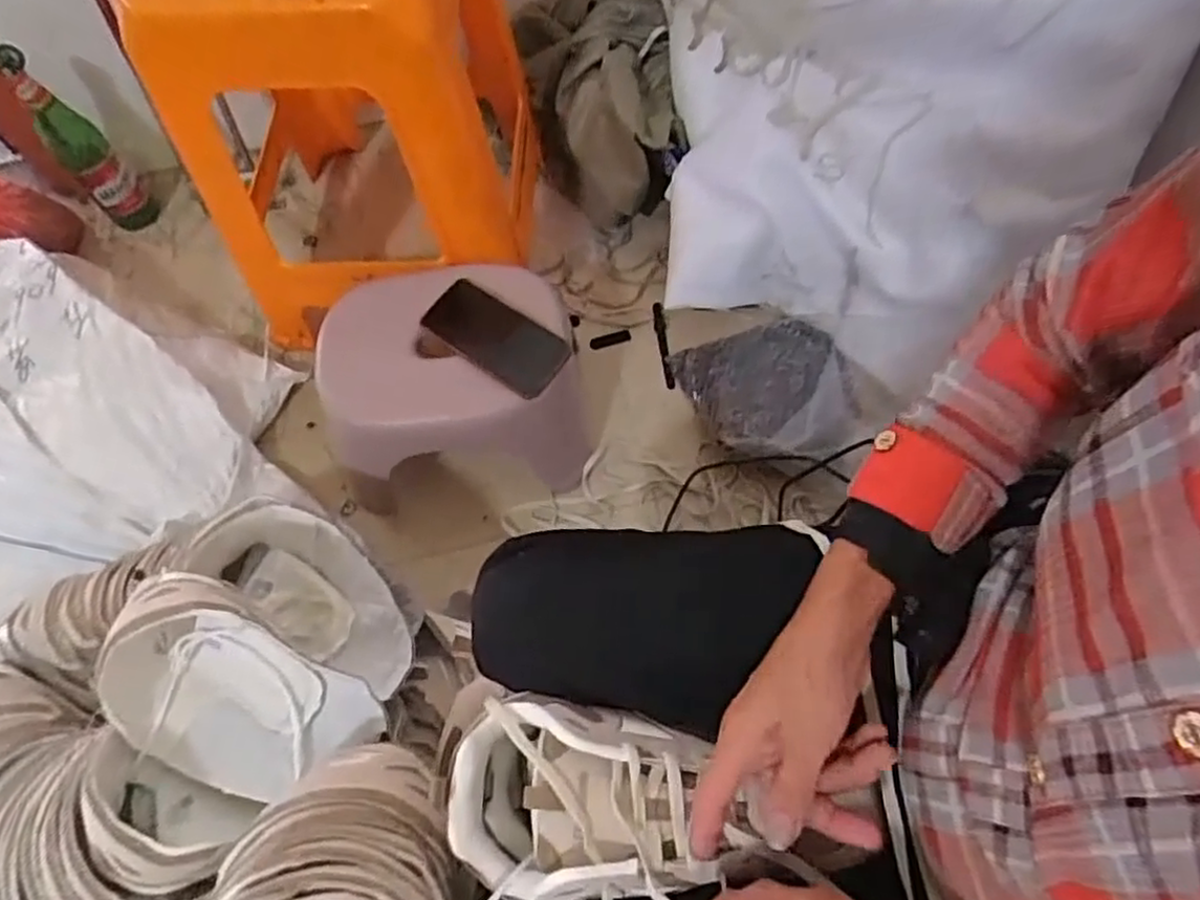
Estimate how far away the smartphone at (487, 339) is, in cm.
80.6
